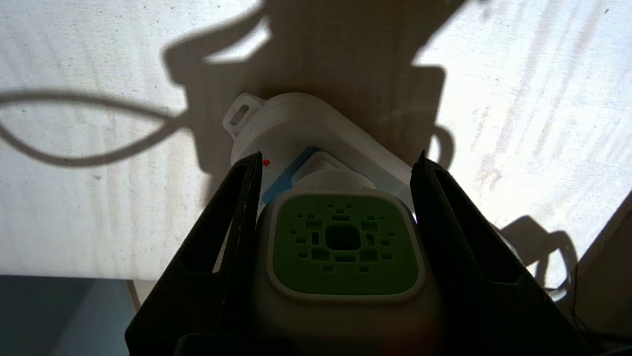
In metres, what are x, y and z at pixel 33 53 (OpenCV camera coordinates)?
(-0.121, -0.053, 0.148)

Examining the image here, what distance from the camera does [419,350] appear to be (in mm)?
72

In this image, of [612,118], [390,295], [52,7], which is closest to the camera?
[390,295]

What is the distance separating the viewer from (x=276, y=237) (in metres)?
0.09

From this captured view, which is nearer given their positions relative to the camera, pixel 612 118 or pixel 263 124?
pixel 263 124

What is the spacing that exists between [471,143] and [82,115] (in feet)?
0.64

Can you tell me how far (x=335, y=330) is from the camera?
0.231ft

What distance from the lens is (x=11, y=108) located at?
0.16 m

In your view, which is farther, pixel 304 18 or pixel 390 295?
pixel 304 18

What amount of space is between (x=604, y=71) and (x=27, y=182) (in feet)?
0.97

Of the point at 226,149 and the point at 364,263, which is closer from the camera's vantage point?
the point at 364,263

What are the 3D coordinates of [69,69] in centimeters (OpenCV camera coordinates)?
(-10.9, -4.8, 15.3)

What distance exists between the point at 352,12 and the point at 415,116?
5.9 cm

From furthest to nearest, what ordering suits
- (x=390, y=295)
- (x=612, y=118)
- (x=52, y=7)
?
1. (x=612, y=118)
2. (x=52, y=7)
3. (x=390, y=295)

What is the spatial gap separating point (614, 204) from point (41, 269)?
36.1 centimetres

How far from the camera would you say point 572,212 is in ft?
0.72

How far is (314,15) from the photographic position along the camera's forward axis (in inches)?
5.78

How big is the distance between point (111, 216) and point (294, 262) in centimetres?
16.5

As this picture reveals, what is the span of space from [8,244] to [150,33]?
166 millimetres

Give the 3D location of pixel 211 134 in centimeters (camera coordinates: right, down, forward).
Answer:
(-5.2, -2.1, 17.5)

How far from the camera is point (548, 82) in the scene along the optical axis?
0.563ft

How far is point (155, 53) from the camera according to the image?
0.496 feet

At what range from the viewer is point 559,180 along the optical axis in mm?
205
